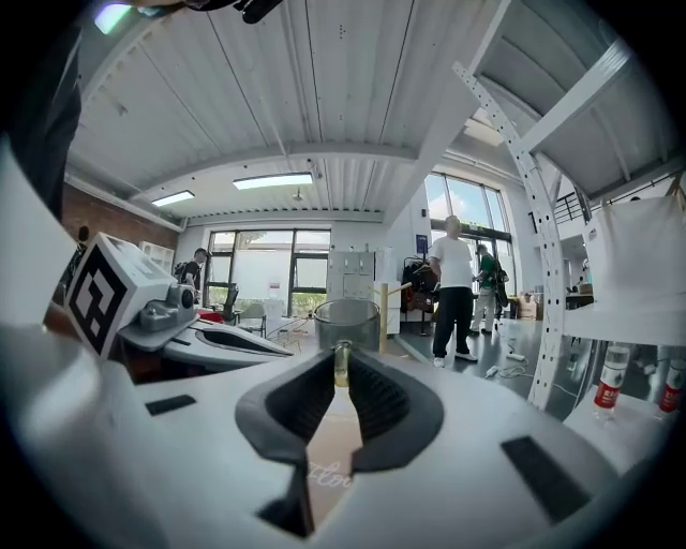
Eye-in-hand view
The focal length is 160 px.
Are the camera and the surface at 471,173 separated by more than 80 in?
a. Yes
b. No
a
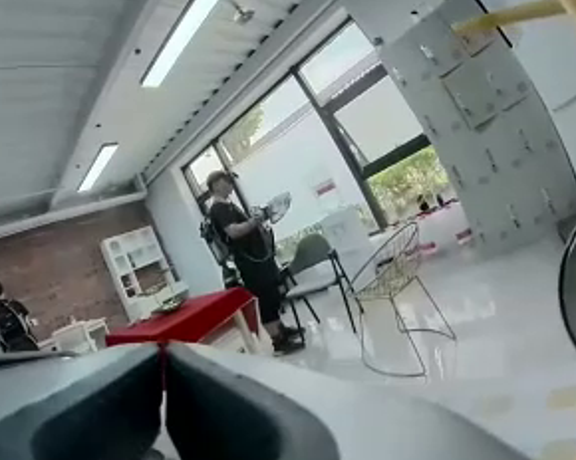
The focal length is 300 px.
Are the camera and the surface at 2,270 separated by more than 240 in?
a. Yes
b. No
b
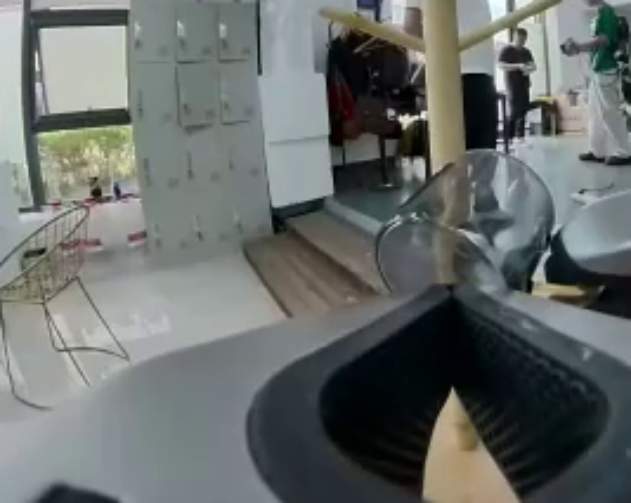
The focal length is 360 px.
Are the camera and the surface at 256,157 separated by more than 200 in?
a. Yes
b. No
b
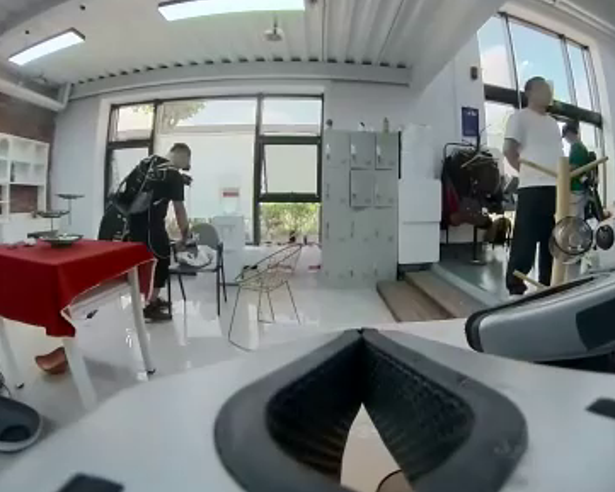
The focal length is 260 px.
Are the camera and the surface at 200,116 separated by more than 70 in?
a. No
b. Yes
b
